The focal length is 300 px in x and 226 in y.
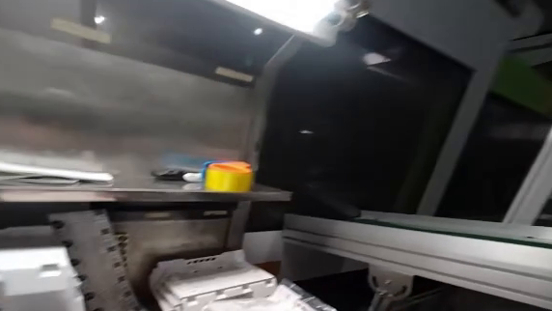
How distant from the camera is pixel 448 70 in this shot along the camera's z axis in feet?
4.435

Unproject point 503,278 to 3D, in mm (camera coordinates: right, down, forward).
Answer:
(390, 274, 478)

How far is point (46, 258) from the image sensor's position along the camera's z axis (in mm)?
368

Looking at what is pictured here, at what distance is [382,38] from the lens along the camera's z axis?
1445mm

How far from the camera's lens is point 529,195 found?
82.1 centimetres

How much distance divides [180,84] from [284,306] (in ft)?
1.964

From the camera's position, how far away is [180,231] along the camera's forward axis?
0.692m

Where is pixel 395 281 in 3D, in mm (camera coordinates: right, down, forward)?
(267, 363, 607)

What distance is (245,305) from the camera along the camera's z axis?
0.458 metres

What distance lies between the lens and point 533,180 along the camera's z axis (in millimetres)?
825

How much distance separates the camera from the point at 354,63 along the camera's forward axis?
1.551m

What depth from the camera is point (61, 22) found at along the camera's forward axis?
0.540 metres

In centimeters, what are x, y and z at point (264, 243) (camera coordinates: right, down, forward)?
(-3.8, 38.9, 95.5)

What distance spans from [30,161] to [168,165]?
0.240 m
